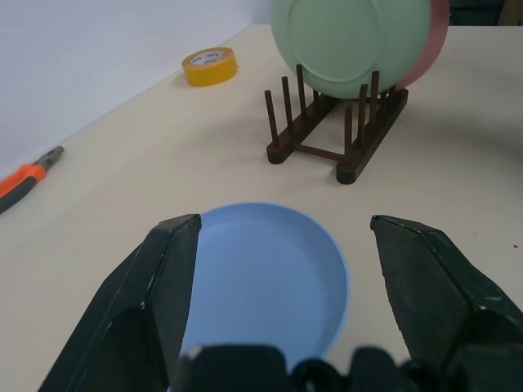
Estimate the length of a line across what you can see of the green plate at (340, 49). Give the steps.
Actual size ~ 16.6 cm
Edges: (279, 49), (422, 49)
Size in pixels = 422 - 279 = 143 px
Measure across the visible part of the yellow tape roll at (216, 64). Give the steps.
Actual size ~ 10.0 cm
Edges: (186, 75), (234, 58)
Size in pixels = sqrt((234 - 186)**2 + (75 - 58)**2) = 51 px
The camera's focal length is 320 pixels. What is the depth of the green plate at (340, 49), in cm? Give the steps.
Depth = focal length * actual size / size in pixels = 320 * 16.6 / 143 = 37.1 cm
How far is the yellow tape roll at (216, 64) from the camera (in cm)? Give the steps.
Depth = focal length * actual size / size in pixels = 320 * 10.0 / 51 = 62.7 cm
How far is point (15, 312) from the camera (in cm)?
30.6
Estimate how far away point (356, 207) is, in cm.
33.1
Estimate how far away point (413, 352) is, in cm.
7.7
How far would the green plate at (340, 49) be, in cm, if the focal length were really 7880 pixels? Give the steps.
Depth = focal length * actual size / size in pixels = 7880 * 16.6 / 143 = 914.7 cm
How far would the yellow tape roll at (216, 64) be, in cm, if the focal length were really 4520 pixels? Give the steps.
Depth = focal length * actual size / size in pixels = 4520 * 10.0 / 51 = 886.3 cm
